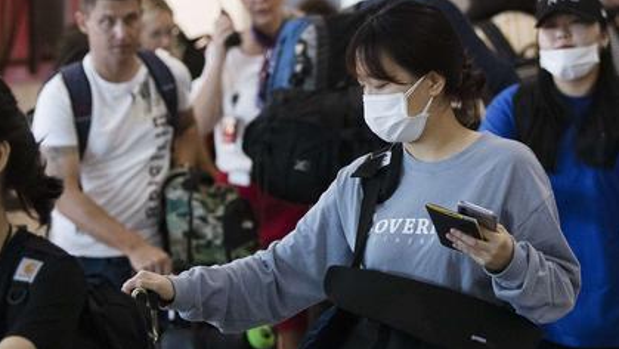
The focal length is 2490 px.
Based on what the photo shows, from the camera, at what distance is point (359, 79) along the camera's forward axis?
559 cm

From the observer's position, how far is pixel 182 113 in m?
8.76

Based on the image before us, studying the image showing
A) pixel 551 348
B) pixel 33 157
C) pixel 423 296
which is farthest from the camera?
pixel 551 348

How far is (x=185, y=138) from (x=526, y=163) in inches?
144

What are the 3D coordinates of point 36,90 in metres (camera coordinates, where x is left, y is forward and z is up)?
(1.27, 11.56, 0.39)

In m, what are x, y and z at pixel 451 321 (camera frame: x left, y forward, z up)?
(-0.29, 5.09, -0.30)

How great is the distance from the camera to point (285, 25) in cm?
903

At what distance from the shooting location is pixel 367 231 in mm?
5395

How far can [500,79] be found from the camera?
28.3 ft

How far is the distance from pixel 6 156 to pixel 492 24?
4464 millimetres

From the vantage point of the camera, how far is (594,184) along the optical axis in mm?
7520

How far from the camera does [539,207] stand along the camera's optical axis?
17.1 ft

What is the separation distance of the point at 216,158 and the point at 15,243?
477 cm

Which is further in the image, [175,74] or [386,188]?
[175,74]

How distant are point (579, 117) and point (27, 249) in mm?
2386

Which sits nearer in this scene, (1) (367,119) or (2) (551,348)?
(1) (367,119)

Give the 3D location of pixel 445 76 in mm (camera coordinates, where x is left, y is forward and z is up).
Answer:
(-300, 5486, 217)

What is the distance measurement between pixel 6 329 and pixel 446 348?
3.76 ft

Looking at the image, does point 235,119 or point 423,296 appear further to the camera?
point 235,119

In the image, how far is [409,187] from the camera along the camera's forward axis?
5378 millimetres

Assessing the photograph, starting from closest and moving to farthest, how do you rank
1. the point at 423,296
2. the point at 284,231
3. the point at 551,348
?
the point at 423,296 → the point at 551,348 → the point at 284,231

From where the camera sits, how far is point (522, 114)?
767 cm

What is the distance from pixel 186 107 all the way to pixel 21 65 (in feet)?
9.15
